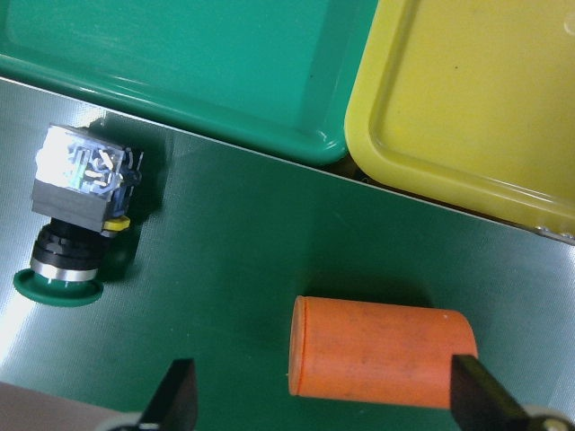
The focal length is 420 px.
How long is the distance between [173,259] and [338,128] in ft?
0.402

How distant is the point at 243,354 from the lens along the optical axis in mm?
218

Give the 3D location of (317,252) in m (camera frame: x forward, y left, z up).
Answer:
(0.213, -0.014, -0.019)

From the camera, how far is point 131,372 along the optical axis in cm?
21.7

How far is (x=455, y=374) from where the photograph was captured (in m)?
0.141

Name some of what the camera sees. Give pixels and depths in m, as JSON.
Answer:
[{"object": "orange cylinder", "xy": [382, 358], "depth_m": 0.179}]

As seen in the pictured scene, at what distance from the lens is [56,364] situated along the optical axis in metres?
0.215

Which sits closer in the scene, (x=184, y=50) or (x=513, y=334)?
(x=513, y=334)

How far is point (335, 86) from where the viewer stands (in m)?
0.271

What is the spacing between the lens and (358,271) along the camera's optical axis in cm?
21.5

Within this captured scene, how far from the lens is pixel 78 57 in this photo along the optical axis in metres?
0.263

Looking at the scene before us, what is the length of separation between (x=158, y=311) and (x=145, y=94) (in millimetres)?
127

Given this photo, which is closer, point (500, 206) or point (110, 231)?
point (110, 231)

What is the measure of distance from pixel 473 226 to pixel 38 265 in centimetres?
20.6

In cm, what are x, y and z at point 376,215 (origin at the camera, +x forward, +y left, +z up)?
(21.2, -4.4, 0.0)

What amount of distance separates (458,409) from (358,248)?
9.2 centimetres

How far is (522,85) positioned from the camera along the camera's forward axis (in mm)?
275

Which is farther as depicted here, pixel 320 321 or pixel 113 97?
pixel 113 97
